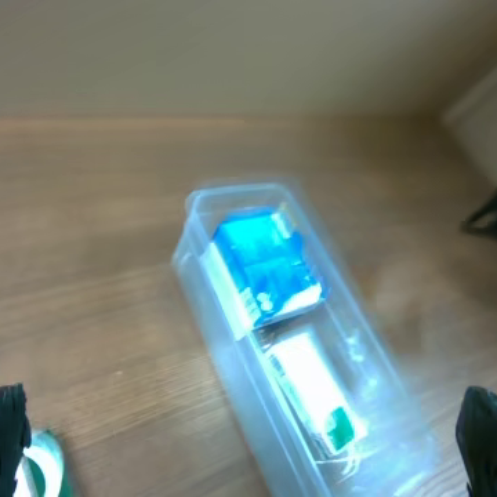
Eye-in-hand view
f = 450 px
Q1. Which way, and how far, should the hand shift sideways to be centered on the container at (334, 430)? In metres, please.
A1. Right by 0.086 metres.

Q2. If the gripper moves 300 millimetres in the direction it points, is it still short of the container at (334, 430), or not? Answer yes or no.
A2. No.

